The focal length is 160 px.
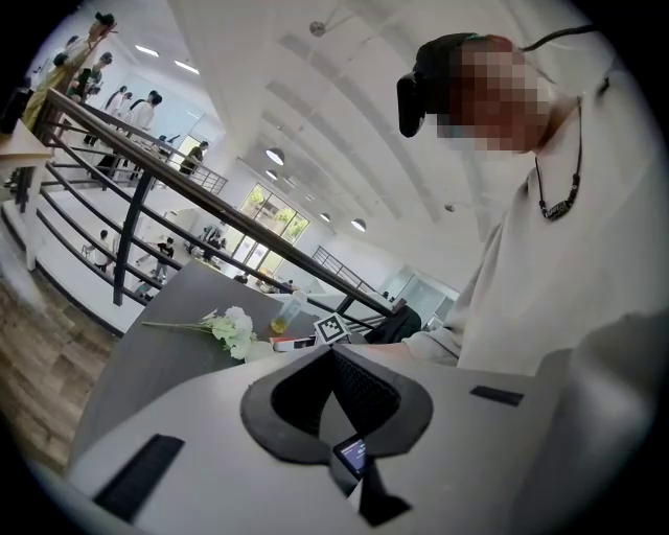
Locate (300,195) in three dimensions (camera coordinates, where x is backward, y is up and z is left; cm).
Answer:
(-660.8, 314.8, 134.4)

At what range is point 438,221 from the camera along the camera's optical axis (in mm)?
3880

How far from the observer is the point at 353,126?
2.853 m

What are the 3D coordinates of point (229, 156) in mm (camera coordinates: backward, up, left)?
(-4465, 4026, 3682)

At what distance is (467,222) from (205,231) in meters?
9.136

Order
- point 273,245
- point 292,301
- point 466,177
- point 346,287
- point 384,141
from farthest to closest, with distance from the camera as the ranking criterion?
point 384,141, point 466,177, point 346,287, point 273,245, point 292,301

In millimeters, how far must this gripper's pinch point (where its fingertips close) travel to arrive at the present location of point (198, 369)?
367

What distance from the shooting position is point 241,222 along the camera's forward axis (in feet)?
2.214

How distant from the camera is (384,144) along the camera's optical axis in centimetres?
282.5

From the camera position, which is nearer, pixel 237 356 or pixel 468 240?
pixel 237 356

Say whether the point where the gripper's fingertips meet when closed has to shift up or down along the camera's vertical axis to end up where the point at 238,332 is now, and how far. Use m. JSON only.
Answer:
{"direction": "down", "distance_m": 0.116}

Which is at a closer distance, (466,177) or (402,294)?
(466,177)

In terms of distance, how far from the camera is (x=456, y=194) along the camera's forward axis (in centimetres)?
269.0

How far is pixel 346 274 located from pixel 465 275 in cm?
396.1

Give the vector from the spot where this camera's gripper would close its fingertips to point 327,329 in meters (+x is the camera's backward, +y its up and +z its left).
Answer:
(-0.258, -0.100, 0.016)

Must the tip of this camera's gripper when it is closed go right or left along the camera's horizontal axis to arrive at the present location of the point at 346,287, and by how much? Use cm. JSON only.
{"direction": "right", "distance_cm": 10.1}

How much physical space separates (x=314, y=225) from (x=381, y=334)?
6.892 m

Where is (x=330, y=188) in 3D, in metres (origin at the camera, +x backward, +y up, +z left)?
(-5.964, 3.142, -0.001)

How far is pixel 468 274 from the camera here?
2973 mm

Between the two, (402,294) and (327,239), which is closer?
(402,294)

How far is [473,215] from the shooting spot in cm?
266.9

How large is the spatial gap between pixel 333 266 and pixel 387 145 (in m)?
4.834

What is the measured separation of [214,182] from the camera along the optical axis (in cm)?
462.2

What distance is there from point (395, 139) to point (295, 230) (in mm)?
5497

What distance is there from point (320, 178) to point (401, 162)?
3.565 m

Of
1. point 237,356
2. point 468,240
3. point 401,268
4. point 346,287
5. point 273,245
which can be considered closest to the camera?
point 237,356

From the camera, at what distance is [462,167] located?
1815 millimetres
